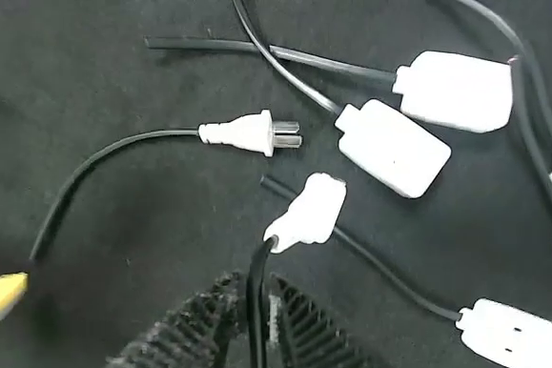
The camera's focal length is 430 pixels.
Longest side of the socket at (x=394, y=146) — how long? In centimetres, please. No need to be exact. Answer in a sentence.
Based on the photo, the length of the socket at (x=394, y=146) is estimated at 6 centimetres.
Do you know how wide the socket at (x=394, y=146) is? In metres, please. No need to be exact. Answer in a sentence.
To grasp the socket at (x=394, y=146), the gripper must open about 0.03 metres.
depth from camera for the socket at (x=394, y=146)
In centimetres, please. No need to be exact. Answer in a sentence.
Seen from the camera, the socket at (x=394, y=146) lies at a depth of 22 centimetres.
